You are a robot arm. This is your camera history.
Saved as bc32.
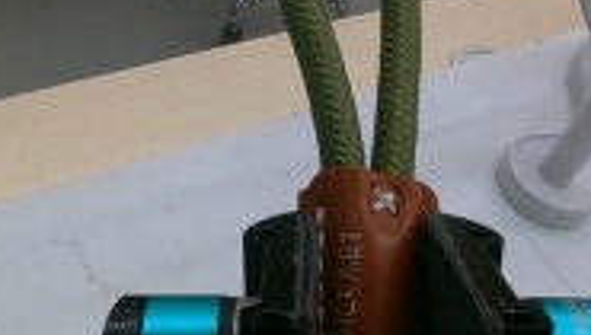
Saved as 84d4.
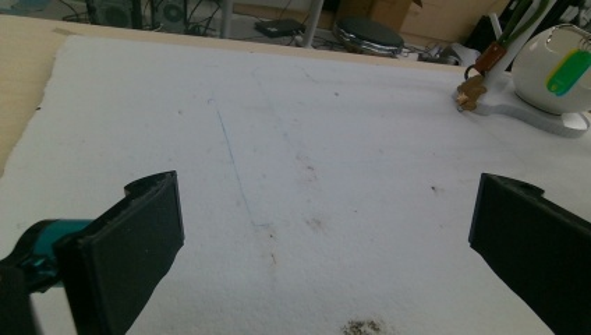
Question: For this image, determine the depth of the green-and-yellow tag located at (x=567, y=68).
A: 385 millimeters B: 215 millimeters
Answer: A

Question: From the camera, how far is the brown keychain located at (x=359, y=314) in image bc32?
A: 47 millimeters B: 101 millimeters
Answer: B

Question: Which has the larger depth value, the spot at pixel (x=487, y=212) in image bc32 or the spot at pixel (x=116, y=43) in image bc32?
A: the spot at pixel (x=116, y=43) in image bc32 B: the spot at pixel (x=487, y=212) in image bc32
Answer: A

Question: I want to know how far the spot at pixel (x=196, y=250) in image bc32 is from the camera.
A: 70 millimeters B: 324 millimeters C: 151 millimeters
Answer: B

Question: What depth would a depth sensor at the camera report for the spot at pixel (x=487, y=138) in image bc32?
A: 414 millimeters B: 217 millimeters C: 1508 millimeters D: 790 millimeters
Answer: A

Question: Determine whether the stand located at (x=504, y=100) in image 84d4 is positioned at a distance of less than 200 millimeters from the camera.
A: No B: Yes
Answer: A

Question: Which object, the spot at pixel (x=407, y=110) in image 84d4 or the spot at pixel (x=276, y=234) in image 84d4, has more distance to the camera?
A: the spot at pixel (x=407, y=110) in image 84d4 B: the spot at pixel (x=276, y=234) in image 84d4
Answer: A

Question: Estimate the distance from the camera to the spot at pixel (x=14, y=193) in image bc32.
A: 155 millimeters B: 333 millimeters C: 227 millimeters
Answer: B

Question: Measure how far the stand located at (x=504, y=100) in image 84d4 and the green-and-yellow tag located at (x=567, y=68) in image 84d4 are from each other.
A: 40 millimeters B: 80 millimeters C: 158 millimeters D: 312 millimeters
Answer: B

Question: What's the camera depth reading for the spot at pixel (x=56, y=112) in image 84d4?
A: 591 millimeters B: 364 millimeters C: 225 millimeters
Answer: C

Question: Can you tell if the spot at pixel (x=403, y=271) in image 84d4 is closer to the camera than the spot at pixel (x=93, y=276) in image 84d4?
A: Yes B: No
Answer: B

